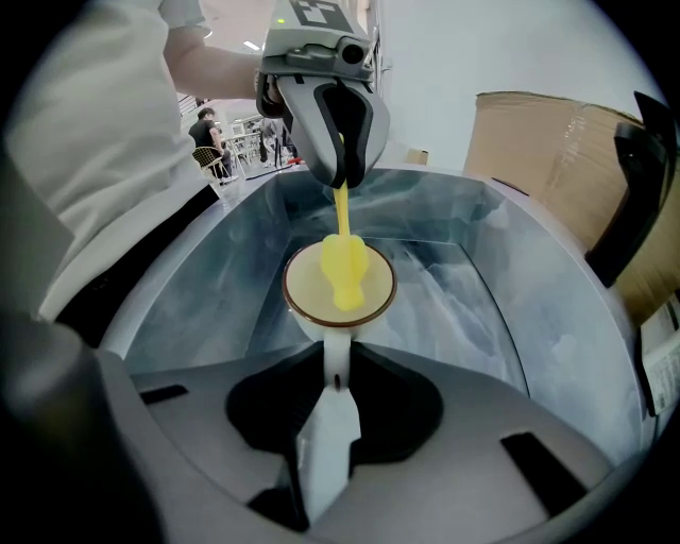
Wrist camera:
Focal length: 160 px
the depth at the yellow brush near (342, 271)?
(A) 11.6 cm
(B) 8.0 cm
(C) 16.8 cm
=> A
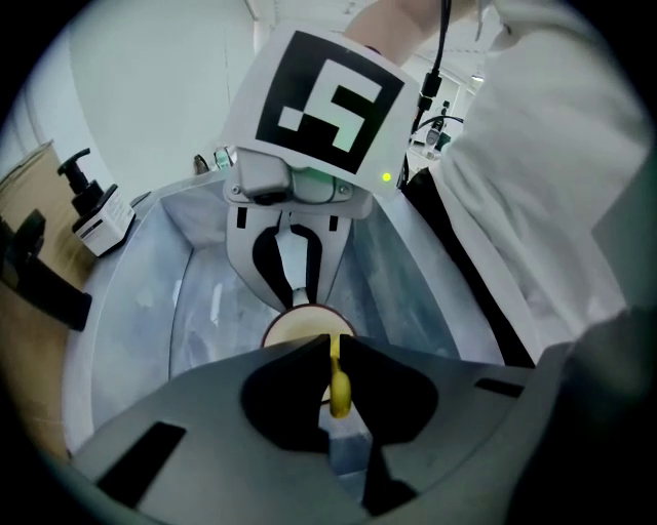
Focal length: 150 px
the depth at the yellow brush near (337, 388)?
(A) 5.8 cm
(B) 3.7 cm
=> A
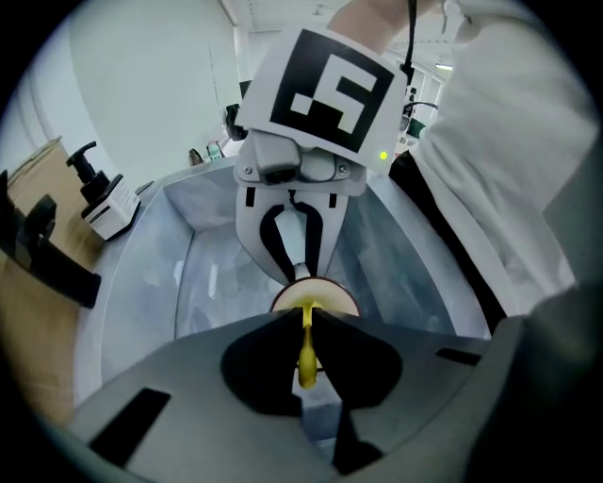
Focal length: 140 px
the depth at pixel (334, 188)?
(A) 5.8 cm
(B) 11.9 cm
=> B
